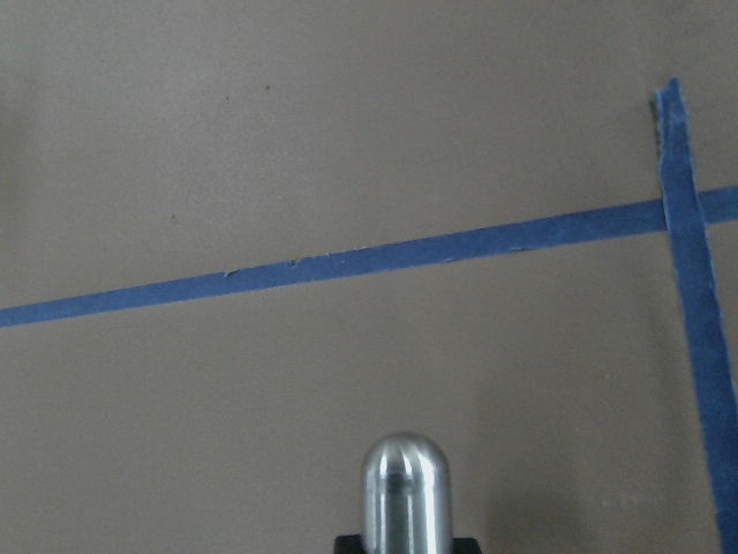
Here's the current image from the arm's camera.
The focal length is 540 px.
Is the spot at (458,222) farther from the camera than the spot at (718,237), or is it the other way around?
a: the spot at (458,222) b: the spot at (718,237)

a

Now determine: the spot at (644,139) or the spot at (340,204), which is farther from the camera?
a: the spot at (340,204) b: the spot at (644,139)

a

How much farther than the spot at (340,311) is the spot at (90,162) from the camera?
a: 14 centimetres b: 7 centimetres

b

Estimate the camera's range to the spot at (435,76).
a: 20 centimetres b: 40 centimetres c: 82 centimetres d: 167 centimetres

a

